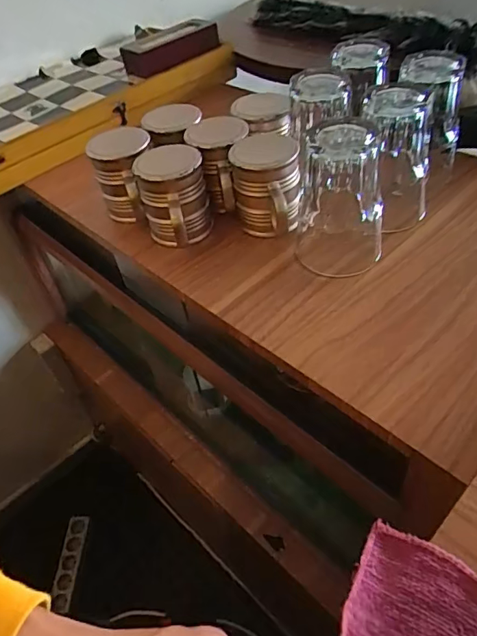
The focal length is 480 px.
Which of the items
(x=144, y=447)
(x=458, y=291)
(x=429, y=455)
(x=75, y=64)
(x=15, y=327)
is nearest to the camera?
(x=429, y=455)

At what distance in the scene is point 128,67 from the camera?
0.825 m

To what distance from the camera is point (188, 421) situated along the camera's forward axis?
88.6cm

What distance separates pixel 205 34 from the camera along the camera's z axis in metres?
0.786

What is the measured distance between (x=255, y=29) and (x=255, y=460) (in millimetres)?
763

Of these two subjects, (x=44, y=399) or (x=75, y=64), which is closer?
(x=75, y=64)

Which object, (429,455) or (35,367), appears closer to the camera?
(429,455)

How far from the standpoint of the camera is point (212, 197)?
56.9cm

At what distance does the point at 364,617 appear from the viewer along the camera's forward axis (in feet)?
0.832

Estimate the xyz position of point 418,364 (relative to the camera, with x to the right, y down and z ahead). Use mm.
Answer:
(149, 39, 401)

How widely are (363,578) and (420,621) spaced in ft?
0.108

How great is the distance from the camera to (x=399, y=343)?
41.7 centimetres

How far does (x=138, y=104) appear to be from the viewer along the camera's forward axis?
0.734m

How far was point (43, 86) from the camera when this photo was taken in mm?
806

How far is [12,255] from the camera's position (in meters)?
0.937

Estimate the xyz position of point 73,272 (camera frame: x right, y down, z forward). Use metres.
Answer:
(-0.366, -0.101, 1.071)

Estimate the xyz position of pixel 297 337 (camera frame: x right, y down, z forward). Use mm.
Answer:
(53, 18, 433)

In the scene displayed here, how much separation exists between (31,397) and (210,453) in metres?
0.542

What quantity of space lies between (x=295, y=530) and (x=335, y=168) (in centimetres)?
54.4

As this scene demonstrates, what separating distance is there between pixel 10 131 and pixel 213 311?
47.7 centimetres

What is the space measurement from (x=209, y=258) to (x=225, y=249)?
0.070 ft

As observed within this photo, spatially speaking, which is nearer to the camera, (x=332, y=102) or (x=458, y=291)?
(x=458, y=291)

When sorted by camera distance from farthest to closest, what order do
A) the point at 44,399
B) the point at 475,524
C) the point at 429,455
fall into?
the point at 44,399 > the point at 429,455 > the point at 475,524
